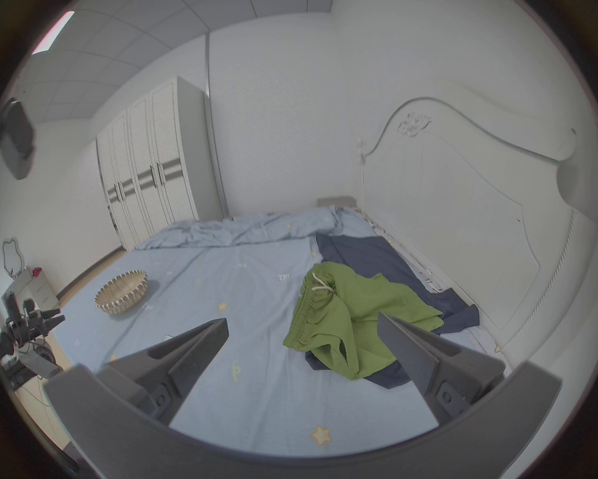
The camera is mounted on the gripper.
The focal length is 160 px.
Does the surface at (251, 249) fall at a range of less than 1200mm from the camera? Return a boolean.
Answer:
True
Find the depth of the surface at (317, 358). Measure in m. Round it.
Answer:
The depth is 0.30m.
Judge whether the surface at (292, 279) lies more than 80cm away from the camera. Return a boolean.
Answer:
False
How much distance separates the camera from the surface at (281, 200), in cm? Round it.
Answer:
Its depth is about 186cm.
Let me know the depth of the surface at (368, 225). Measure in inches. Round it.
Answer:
It's roughly 37in from the lens.
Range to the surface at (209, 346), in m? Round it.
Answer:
I'd estimate 0.07m.
